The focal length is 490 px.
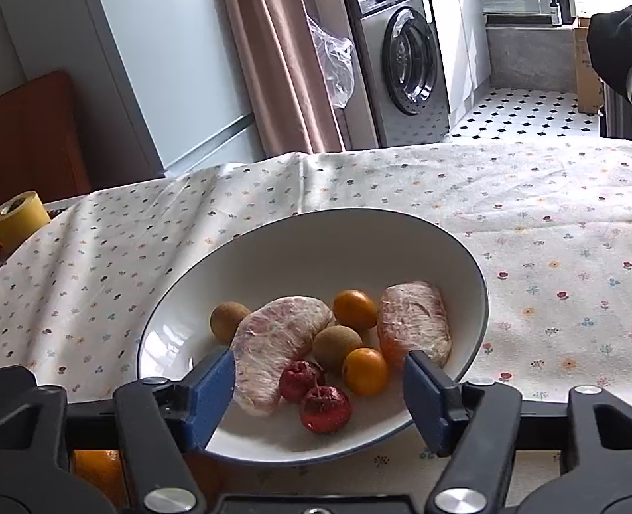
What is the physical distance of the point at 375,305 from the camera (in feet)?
1.050

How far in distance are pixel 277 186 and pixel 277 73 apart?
2.758ft

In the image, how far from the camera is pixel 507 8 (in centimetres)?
242.4

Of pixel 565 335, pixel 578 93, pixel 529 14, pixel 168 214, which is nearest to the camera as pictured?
pixel 565 335

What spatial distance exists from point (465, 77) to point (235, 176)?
6.961 feet

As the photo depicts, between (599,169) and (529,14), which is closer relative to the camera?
(599,169)

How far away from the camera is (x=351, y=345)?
270mm

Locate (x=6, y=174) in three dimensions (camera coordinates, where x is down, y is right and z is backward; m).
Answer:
(-0.212, -0.822, -1.114)

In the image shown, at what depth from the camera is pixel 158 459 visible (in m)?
0.067

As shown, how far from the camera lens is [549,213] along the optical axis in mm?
359

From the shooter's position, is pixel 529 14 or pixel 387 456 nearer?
pixel 387 456

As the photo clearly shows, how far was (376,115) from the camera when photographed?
1.731 meters

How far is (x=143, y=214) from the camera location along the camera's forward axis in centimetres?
54.1

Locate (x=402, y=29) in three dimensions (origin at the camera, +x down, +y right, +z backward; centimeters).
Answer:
(-87.4, 33.4, -174.6)

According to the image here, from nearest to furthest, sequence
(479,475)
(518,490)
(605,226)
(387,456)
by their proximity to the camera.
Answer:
(479,475), (518,490), (387,456), (605,226)

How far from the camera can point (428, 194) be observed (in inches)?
16.88

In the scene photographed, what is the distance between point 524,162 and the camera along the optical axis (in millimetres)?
436

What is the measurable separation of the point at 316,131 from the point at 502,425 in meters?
1.371

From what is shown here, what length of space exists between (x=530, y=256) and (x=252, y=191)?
0.296 m

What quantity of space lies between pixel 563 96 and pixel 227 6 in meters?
1.960

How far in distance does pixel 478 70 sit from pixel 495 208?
7.850ft

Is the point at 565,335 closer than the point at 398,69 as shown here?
Yes

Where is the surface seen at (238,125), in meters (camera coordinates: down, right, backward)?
(-0.344, -0.204, -1.260)
